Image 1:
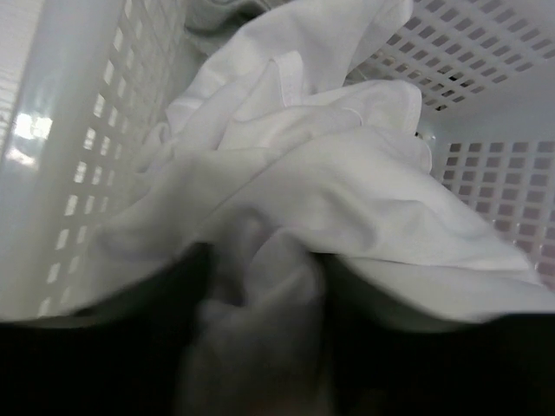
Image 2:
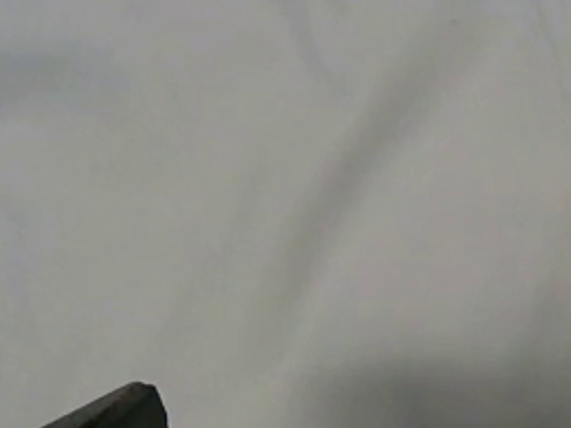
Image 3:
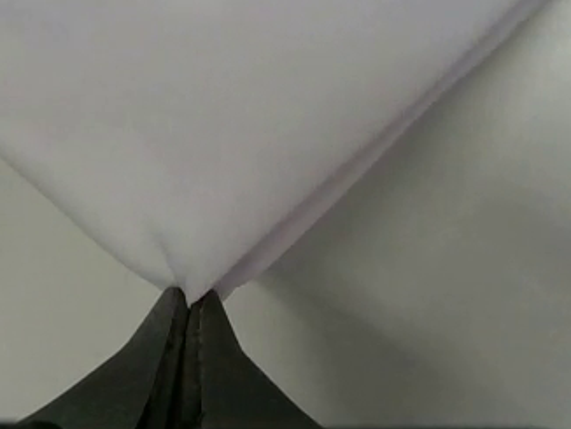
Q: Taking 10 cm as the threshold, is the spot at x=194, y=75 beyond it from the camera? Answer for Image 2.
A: yes
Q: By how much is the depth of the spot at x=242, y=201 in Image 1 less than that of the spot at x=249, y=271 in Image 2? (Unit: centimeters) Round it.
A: 10 cm
